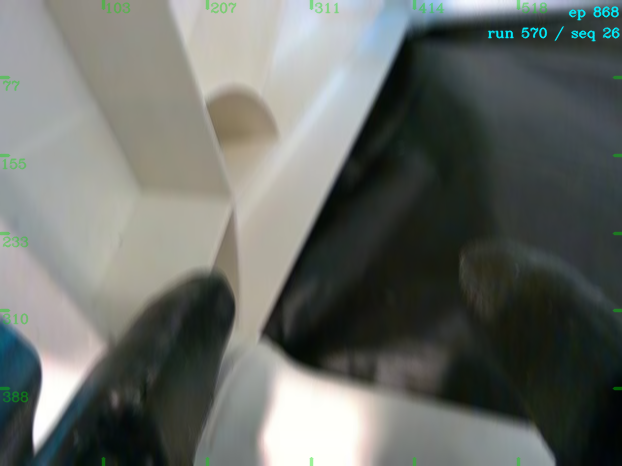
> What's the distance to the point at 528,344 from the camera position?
The point at 528,344 sits about 7.6 cm away.
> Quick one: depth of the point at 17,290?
Looks like 7.8 cm.
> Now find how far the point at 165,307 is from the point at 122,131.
Roughly 6.4 cm in a straight line.
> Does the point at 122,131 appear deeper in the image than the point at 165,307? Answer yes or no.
Yes.
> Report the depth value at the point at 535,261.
8.1 cm from the camera.
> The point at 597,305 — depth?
Estimated at 6.7 cm.
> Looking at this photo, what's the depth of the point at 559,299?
Estimated at 7.0 cm.
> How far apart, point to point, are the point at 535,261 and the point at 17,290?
About 10.6 cm apart.
